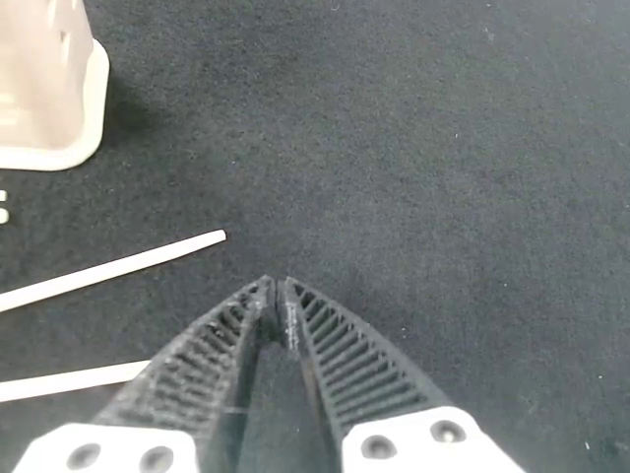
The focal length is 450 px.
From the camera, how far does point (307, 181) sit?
0.662 ft

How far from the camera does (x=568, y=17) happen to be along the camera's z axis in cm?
29.4

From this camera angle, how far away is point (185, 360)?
0.095 meters

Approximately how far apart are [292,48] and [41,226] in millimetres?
145

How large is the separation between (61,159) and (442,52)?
0.203m

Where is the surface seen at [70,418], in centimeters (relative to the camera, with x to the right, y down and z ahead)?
(-7.8, 6.1, 14.6)

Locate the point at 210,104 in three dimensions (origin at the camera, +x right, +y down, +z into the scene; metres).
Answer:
(-0.046, -0.059, 0.207)

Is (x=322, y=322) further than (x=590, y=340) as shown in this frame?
No

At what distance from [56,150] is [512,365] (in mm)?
204

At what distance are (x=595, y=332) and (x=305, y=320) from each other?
6.30 inches

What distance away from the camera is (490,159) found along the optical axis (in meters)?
0.230

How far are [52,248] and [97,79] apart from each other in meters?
0.077

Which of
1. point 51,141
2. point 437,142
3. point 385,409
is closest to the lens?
point 385,409

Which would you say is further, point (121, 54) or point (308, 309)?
point (121, 54)

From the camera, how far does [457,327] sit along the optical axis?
0.189 m

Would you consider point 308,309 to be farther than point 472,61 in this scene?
No

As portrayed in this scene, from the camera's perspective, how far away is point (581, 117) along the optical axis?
0.840 ft

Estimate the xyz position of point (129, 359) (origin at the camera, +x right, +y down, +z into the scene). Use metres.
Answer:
(-0.063, 0.045, 0.157)

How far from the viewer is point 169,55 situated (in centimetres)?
21.4

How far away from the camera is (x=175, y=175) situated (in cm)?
18.9

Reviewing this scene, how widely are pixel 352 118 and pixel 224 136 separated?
6.4 centimetres

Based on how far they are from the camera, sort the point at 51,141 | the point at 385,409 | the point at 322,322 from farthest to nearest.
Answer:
the point at 51,141 > the point at 322,322 > the point at 385,409

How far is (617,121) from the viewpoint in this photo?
26.2cm
